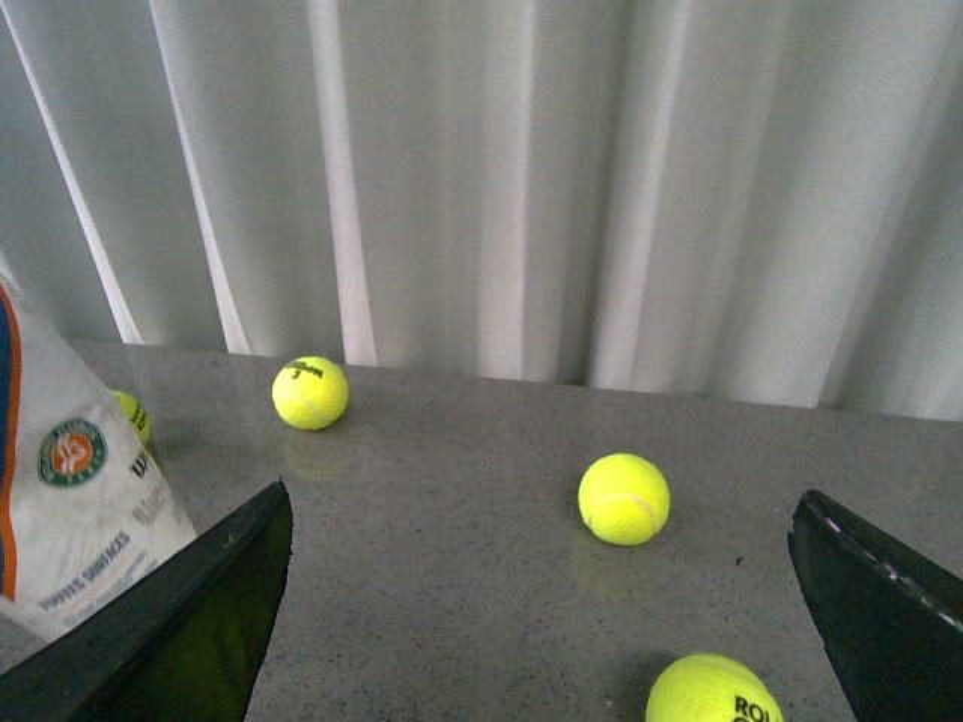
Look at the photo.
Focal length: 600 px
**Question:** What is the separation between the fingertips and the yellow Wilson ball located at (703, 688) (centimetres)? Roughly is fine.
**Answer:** approximately 26 cm

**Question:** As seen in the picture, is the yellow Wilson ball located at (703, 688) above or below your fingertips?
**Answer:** below

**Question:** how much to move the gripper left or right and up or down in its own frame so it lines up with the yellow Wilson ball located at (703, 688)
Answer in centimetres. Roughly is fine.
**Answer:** right 10 cm, down 22 cm

